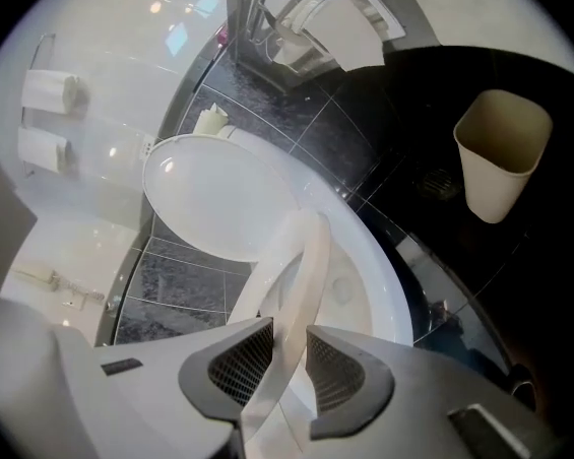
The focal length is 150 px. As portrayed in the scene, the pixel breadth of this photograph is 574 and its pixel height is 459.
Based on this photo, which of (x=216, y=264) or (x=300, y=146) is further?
(x=216, y=264)

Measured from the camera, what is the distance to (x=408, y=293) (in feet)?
1.44

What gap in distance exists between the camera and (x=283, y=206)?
0.43 metres

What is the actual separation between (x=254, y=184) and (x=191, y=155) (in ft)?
0.58

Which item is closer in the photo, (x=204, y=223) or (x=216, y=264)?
(x=204, y=223)

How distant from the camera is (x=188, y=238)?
1.477ft

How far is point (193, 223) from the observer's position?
433 mm

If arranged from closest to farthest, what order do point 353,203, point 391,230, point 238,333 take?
point 238,333
point 391,230
point 353,203

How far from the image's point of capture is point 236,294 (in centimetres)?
70.0

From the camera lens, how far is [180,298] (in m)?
0.52

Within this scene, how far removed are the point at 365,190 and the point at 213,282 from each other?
34.65 inches

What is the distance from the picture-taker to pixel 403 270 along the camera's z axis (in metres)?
0.49

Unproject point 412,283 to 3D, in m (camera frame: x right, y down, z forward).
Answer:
(0.460, 0.189, 0.443)

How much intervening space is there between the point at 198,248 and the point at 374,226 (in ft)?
2.34

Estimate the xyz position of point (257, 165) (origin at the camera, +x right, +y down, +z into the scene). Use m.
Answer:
(-0.072, -0.160, 0.367)

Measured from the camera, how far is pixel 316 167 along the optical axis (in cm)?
65.6

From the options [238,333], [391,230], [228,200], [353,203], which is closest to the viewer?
[238,333]

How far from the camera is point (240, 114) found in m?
0.47

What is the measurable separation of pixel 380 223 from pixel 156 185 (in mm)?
830

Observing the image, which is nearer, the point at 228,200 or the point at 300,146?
the point at 228,200

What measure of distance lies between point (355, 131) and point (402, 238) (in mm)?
496

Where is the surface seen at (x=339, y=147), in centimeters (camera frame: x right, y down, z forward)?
(22.9, -36.4, 62.4)

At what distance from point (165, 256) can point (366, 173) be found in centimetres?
107.0
